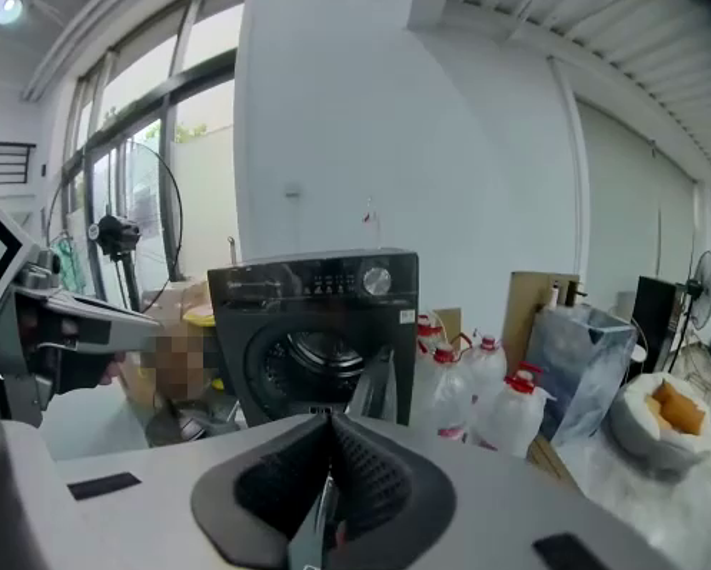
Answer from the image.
Query: Is the gap between the camera and the surface at [334, 307] smaller than 1.1 m?
Result: Yep
Query: distance from camera to the surface at [518, 195]?
Result: About 1.24 m
Query: What's the z-distance of the surface at [345, 153] from the camera?
Result: About 1.24 m
Query: What is the direct line distance between the surface at [226, 374] and the surface at [345, 153]?
Result: About 1.59 m
Query: Work out how far the surface at [325, 179] is from the camera's viewpoint.
Result: About 1.27 m
